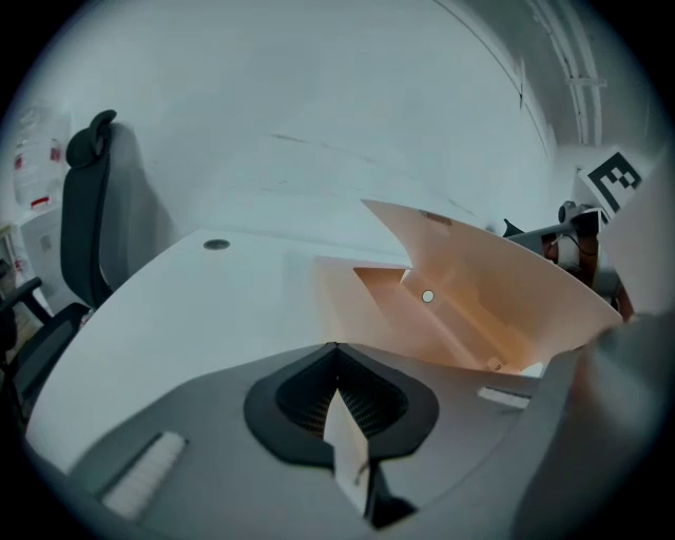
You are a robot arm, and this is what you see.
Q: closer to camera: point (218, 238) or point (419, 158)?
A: point (218, 238)
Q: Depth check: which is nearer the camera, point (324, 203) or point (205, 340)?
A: point (205, 340)
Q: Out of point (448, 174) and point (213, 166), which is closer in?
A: point (213, 166)
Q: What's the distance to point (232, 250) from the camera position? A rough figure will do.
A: roughly 353 mm
